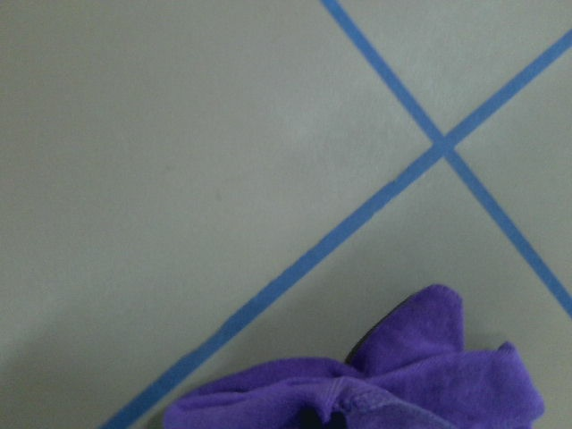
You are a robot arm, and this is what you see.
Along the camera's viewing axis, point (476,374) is 23 cm out.
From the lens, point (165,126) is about 24 cm away.
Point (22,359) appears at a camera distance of 21 cm.
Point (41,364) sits 21 cm from the camera.
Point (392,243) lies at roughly 26 cm from the camera.
